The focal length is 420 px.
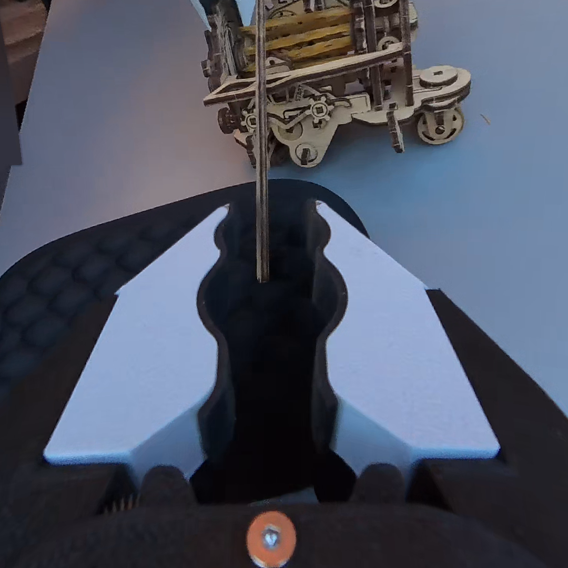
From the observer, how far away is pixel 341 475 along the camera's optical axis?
0.14 m

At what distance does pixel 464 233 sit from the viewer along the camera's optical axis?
0.17 m

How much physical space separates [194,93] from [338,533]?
0.26m

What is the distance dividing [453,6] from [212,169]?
171 mm

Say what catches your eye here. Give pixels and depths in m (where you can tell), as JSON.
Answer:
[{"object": "yellow rubber bands", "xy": [298, 38]}, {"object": "thin wooden strip", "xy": [262, 133], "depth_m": 0.150}]

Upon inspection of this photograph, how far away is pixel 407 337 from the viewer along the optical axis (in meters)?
0.09

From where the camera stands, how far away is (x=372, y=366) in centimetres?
7.9

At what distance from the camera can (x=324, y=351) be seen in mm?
82

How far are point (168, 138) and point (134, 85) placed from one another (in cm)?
6.8

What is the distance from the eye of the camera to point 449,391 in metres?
0.07

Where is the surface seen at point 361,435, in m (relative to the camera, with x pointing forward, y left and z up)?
(0.071, -0.012, -0.024)

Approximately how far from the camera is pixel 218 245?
0.11 m

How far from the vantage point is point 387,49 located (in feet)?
0.47

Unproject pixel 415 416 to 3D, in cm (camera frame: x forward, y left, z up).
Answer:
(7.1, -2.1, -2.1)
